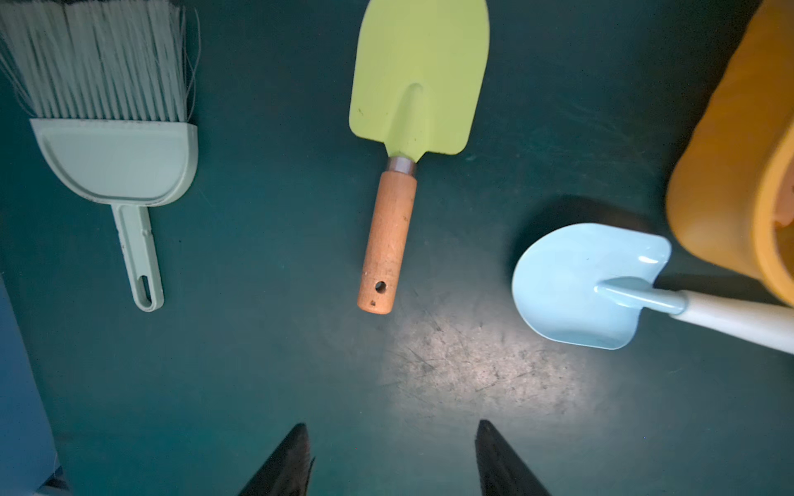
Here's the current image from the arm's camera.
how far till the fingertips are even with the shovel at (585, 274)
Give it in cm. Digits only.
9.1
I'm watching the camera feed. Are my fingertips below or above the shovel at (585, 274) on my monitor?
below
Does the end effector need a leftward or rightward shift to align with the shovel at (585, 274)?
right
